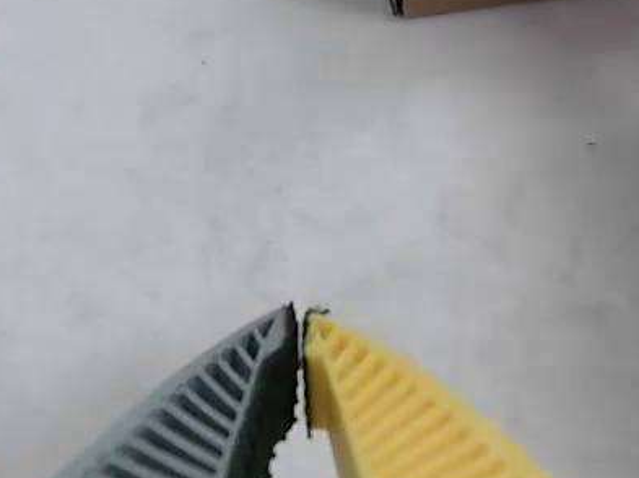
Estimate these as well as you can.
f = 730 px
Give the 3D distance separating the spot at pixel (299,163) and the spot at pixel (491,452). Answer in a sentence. Measured in 3D, the distance from the spot at pixel (299,163) to the spot at pixel (491,452) is 134 millimetres.
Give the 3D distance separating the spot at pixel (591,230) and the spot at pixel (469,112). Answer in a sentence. Measured in 3D, the distance from the spot at pixel (591,230) to the spot at pixel (469,112) is 50 millimetres.
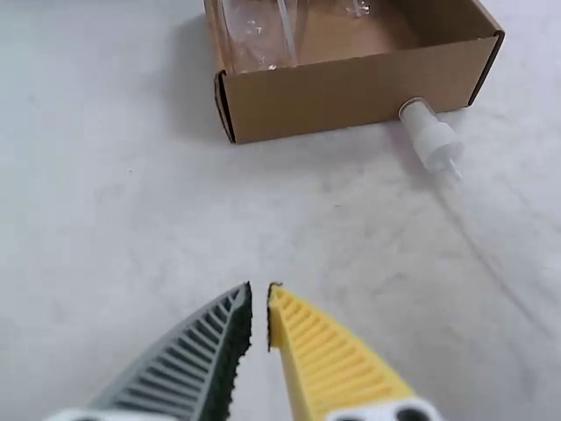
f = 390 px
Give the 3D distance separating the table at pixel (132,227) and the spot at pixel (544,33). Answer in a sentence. Measured in 3D, the distance from the table at pixel (132,227) to the spot at pixel (544,33) is 308 millimetres.
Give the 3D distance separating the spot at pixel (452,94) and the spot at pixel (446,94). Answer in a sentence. Measured in 3D, the distance from the spot at pixel (452,94) to the spot at pixel (446,94) is 4 millimetres.
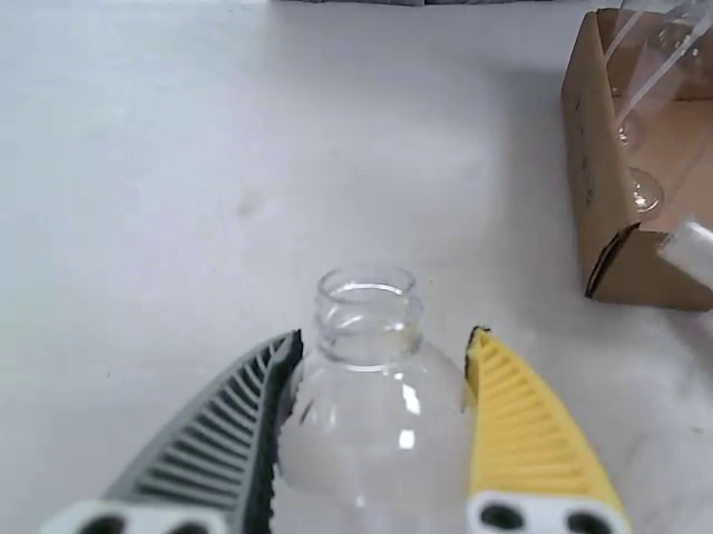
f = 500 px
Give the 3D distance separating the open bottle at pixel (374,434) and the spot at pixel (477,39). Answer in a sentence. Measured in 3D, the distance from the open bottle at pixel (374,434) to the spot at pixel (477,39) is 337 millimetres.
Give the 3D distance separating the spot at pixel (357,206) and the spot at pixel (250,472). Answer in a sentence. Measured in 3D, the distance from the spot at pixel (357,206) to the spot at pixel (250,472) is 197 millimetres.
